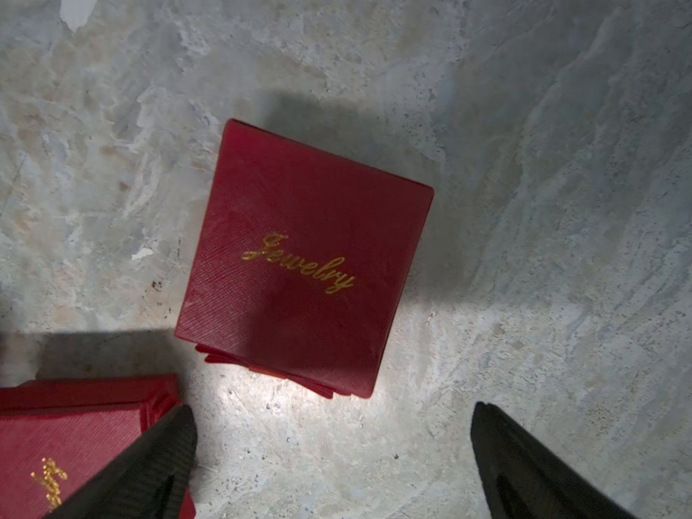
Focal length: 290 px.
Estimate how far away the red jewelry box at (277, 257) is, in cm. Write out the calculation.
Real size ≈ 8.1 cm
Endpoints: (200, 234), (400, 296)
Size in the image = √((400 − 200)² + (296 − 234)²) = 209 px
Distance = focal length × real size ÷ size in the image = 290 × 8.1 ÷ 209 = 11.2 cm
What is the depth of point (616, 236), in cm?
15.2
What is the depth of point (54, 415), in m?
0.120
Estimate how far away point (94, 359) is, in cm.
15.4
